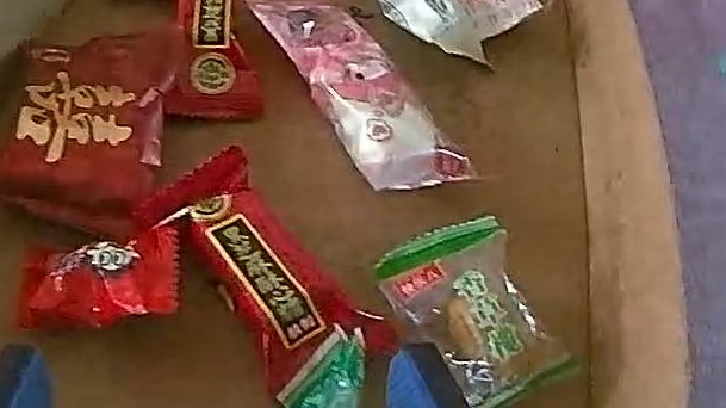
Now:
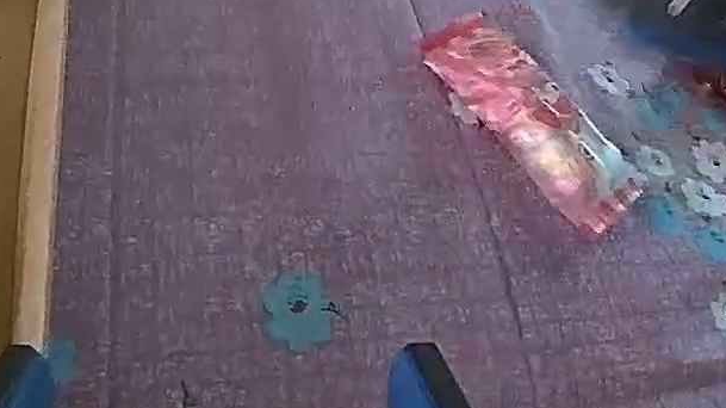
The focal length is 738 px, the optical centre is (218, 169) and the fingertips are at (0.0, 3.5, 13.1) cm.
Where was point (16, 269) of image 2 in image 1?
[600, 347]
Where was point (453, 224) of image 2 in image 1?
out of view
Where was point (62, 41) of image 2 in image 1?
[660, 153]
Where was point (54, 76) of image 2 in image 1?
[661, 185]
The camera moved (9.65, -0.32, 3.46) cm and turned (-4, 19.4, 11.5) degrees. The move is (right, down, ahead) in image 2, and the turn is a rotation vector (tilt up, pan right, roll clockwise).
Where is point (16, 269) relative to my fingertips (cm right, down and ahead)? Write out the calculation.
Same point in image 1: (600, 347)
Lens distortion: too large to triangulate
Depth by eye ≈ 18.1 cm
Right of the camera ≈ -5.1 cm
Down from the camera ≈ 2.5 cm
Offset = (right, down, depth) - fingertips = (-5.1, 2.5, 18.1) - (0.0, 3.5, 13.1) = (-5.1, -1.0, 5.0) cm
Between the fingers? no
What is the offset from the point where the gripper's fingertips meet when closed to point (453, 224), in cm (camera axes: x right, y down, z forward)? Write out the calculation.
Same point in image 1: out of view, so can't triangulate
Depth by eye ≈ 22.2 cm
Right of the camera ≈ 7.3 cm
Down from the camera ≈ 1.7 cm
Offset = (right, down, depth) - fingertips = (7.3, 1.7, 22.2) - (0.0, 3.5, 13.1) = (7.3, -1.8, 9.1) cm
Between the fingers? no
